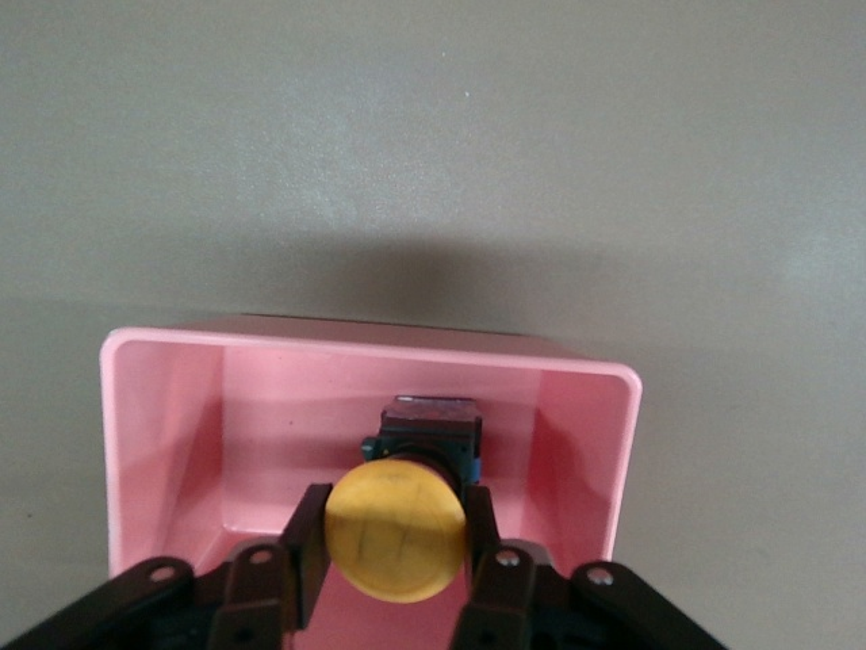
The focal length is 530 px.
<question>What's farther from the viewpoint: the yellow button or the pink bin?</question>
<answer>the pink bin</answer>
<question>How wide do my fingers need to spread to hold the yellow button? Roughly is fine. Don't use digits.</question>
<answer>four centimetres</answer>
